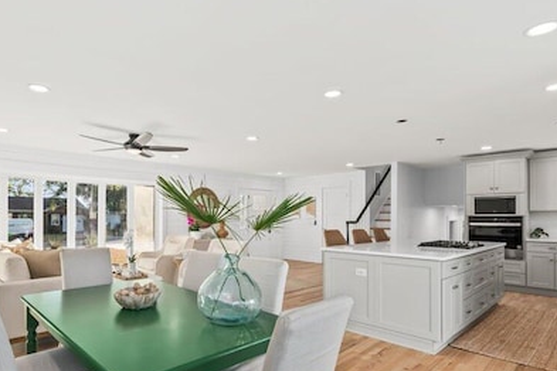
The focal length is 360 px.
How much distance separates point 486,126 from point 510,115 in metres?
0.46

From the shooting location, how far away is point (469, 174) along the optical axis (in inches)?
269

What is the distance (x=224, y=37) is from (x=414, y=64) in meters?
1.39

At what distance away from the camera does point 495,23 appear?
7.45 feet

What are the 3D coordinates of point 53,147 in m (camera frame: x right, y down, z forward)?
(-3.57, -0.58, 5.27)

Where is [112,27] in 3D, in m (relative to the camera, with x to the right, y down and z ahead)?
(-0.97, -0.91, 2.04)

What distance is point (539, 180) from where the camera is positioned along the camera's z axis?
647cm

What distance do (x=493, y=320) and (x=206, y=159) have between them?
16.1 feet

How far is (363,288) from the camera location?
12.3ft

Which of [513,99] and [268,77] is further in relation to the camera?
[513,99]

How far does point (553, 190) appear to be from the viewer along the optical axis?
635 cm

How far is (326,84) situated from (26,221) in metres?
5.18

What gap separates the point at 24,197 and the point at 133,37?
4637 millimetres

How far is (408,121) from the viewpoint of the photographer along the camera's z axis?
14.2 ft

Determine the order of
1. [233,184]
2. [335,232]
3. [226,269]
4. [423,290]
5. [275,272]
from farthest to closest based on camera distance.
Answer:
[233,184]
[335,232]
[423,290]
[275,272]
[226,269]

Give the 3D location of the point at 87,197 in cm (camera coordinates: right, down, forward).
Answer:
(-351, 23, 611)

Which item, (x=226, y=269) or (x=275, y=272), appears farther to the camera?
(x=275, y=272)

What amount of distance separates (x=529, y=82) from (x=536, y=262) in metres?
3.99

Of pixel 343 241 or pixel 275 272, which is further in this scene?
pixel 343 241

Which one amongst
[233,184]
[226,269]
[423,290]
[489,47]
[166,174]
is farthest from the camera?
[233,184]

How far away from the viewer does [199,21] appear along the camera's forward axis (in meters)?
2.04

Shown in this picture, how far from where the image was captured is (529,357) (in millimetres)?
3312

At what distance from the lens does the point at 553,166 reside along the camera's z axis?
638 centimetres
